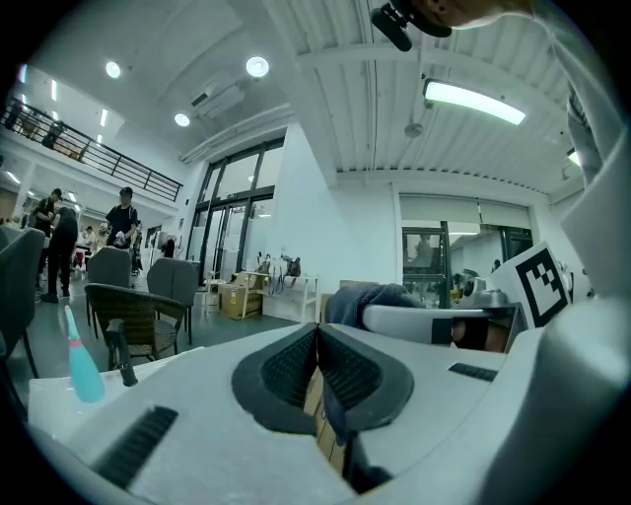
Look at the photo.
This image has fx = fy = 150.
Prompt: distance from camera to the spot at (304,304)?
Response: 1.78 metres.

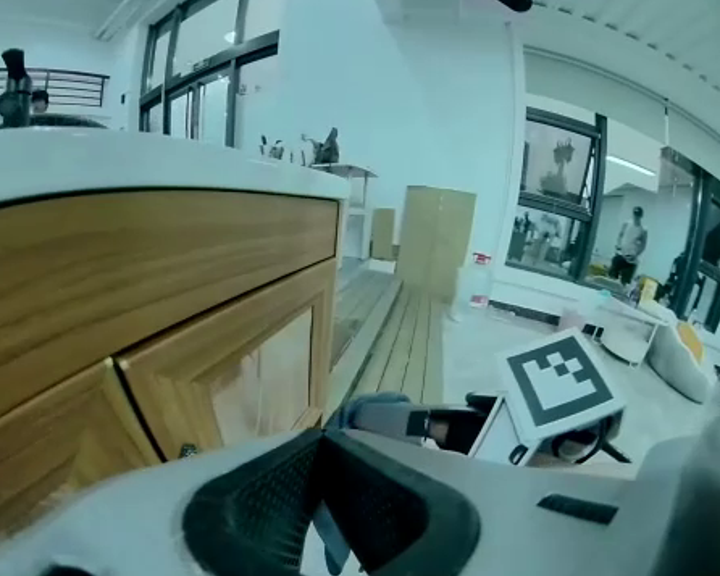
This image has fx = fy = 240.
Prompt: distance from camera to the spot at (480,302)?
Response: 1.80 metres.

